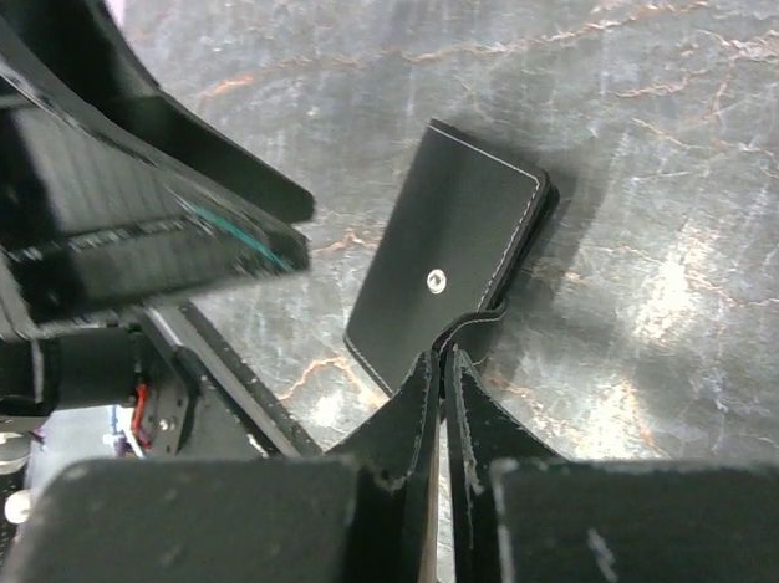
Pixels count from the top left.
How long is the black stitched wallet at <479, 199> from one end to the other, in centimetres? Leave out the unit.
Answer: 10.1
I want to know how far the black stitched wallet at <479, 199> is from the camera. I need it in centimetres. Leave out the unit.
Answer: 19.1
